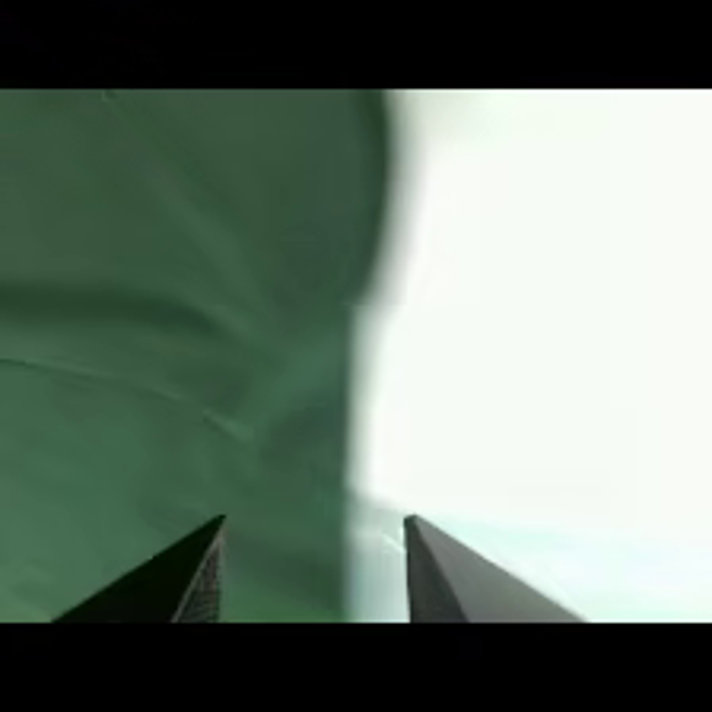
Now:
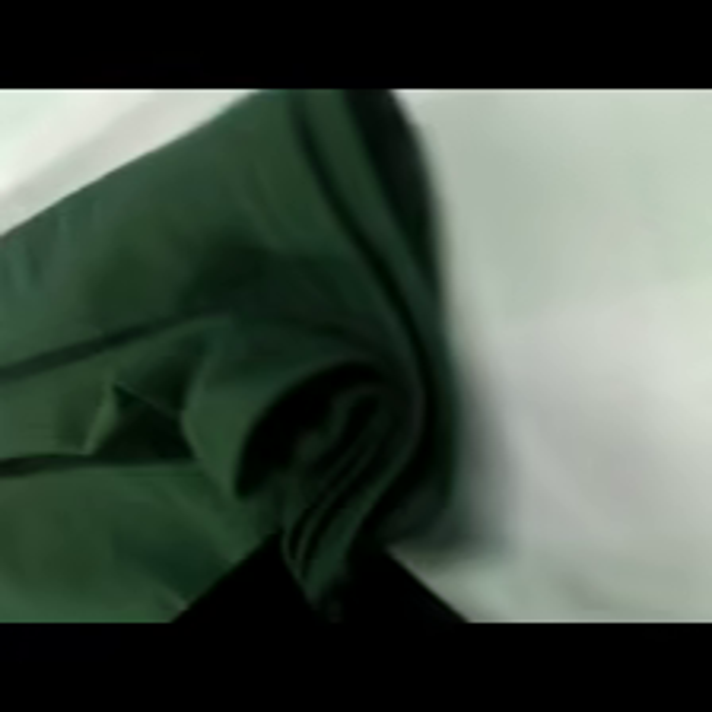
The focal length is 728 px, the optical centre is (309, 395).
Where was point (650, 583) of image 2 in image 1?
[376, 301]
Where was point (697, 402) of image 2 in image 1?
[414, 189]
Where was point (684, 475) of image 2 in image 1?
[402, 233]
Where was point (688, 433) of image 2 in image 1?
[407, 208]
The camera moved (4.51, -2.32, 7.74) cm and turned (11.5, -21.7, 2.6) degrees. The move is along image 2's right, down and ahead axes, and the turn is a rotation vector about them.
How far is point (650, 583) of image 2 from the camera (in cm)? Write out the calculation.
In image 1: (376, 301)
Lens distortion: small
Corrected for the turn = (376, 301) rotated by (-11.5, 21.7, -2.6) degrees = (677, 437)
Shift in y = 437 - 583 = -146 px
Pixels from centre = 437 - 395 = 42 px
Depth = (focal length * move down - pixels from centre * move ahead) / shift = (728 * (-2.32) - 42 * 7.74) / (-146) = (-1688.96 - 325.08) / (-146) = -2014.04 / (-146) = 13.8 cm
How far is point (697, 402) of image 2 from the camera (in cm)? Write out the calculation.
In image 1: (414, 189)
Lens distortion: small
Corrected for the turn = (414, 189) rotated by (-11.5, 21.7, -2.6) degrees = (710, 313)
Shift in y = 313 - 402 = -89 px
Pixels from centre = 313 - 395 = -82 px
Depth = (focal length * move down - pixels from centre * move ahead) / shift = (728 * (-2.32) - (-82) * 7.74) / (-89) = (-1688.96 - (-634.68)) / (-89) = -1054.28 / (-89) = 11.8 cm
